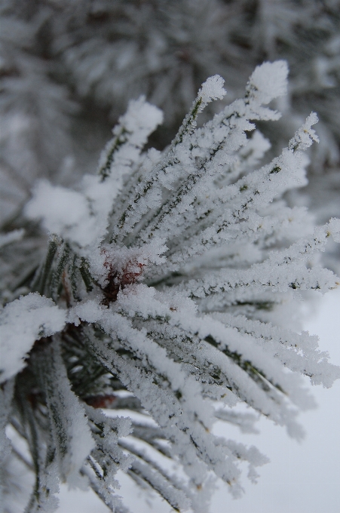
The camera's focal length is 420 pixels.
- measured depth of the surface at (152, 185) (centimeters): 11
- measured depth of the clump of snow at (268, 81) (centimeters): 10
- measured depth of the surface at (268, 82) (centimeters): 10
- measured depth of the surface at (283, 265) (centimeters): 11
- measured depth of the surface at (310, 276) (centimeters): 11
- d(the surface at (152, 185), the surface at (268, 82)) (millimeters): 38
